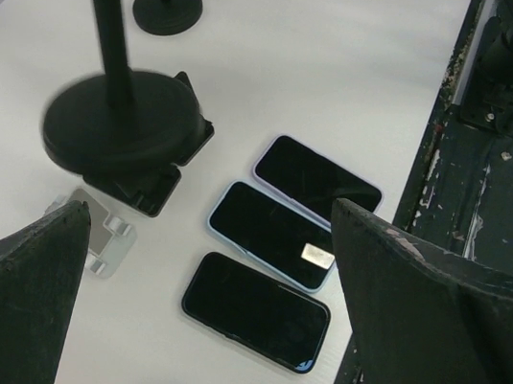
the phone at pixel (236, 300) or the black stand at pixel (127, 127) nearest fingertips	the black stand
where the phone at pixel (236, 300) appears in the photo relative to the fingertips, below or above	below
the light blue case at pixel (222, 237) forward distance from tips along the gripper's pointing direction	15.1cm
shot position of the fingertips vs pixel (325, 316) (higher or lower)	higher
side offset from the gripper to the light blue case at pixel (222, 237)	right: 1.3cm
